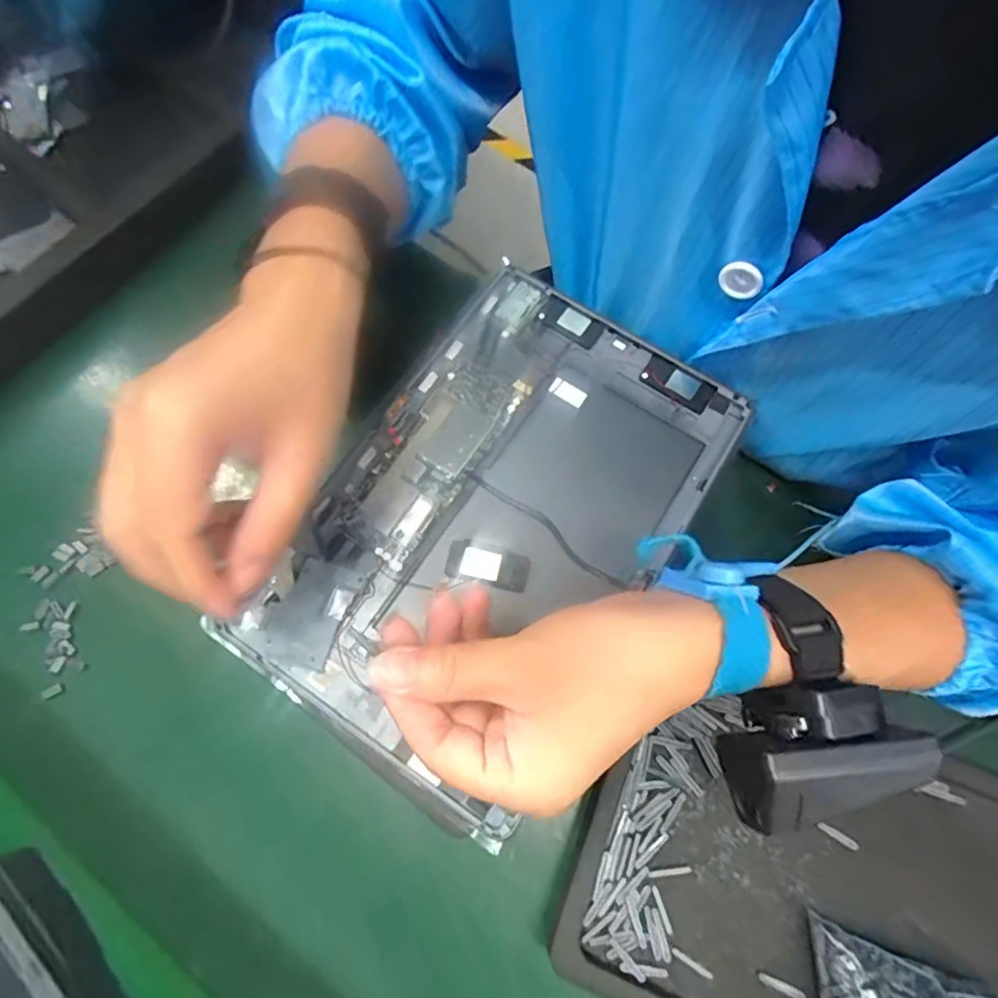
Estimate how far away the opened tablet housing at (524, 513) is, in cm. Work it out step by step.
Opposite edges: (668, 356), (349, 750)
Real size ~ 26.0 cm
Size in the image = sqrt((668 - 349)**2 + (750 - 356)**2) = 507 px
Focal length ~ 560 px
Distance from the camera = focal length * real size / size in the image = 560 * 26.0 / 507 = 28.7 cm
